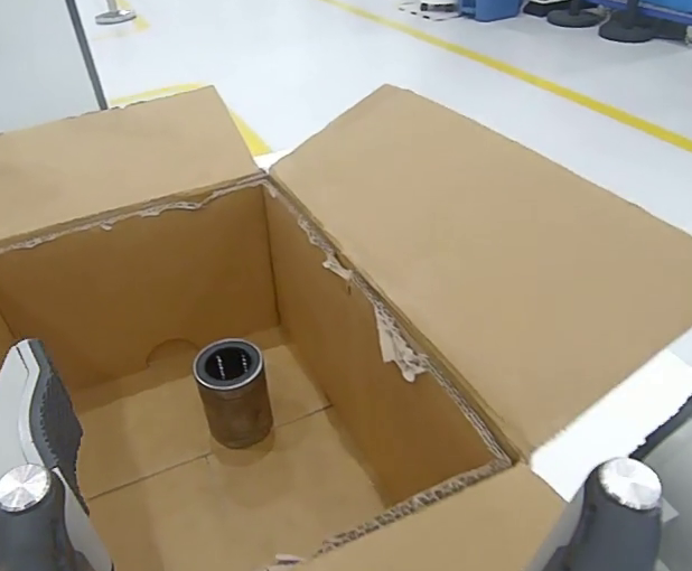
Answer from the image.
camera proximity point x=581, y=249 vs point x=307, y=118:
point x=581, y=249
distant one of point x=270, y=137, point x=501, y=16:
point x=501, y=16
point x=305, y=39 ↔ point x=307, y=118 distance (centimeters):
111
